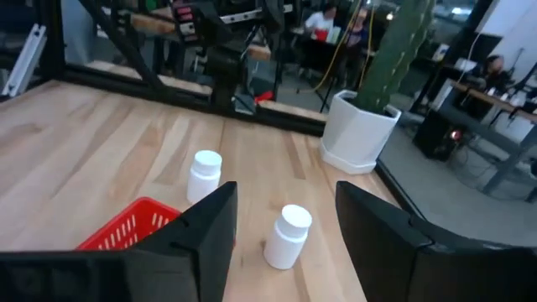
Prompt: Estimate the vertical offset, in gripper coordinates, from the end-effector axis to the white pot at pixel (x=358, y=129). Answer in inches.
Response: 3.7 down

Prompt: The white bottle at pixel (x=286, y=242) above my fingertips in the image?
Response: no

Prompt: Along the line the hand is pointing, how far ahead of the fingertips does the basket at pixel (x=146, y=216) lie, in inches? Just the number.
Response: 5.8

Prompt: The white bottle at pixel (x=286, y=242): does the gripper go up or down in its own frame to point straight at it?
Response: down

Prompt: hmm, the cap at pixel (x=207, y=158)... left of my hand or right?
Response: left

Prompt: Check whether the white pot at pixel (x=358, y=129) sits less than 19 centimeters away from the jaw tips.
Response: no

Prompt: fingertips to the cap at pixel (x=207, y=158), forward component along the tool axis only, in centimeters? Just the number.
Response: 23.4

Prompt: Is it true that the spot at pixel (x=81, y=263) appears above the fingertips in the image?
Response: no

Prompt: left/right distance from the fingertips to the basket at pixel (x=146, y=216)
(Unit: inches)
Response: 5.5 to the left

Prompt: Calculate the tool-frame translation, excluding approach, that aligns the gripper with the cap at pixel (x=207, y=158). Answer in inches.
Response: 3.5 to the left, 3.2 down

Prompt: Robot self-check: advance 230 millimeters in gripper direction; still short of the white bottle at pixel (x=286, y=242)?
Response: no

